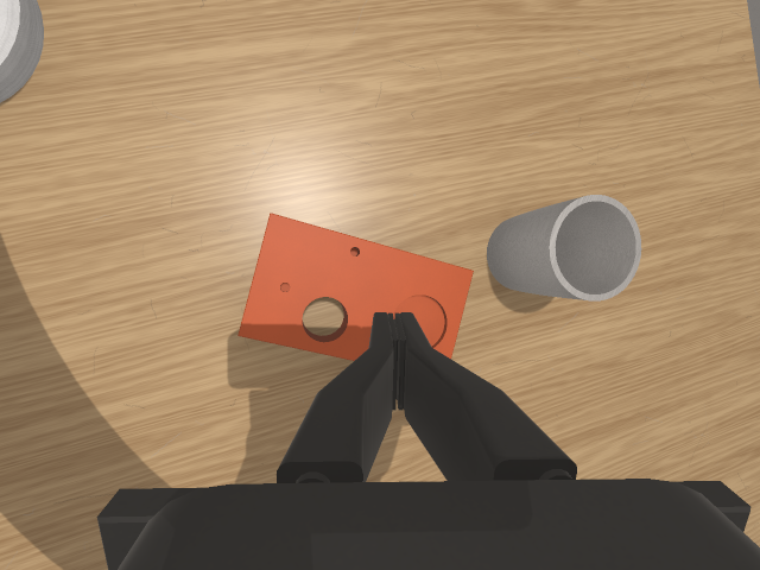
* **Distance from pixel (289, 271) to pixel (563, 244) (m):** 0.171 metres
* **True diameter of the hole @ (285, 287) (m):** 0.005 metres
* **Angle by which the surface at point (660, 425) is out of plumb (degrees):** 90°
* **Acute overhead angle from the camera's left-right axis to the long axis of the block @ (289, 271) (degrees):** 15°
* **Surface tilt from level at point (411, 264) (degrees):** 0°
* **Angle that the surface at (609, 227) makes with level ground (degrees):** 90°
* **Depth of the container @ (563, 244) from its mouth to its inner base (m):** 0.064 metres
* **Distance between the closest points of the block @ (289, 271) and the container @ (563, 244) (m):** 0.019 metres
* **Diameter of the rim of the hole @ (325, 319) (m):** 0.025 metres
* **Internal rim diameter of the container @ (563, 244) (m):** 0.046 metres
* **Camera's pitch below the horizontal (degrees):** 78°
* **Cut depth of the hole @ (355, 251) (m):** 0.009 metres
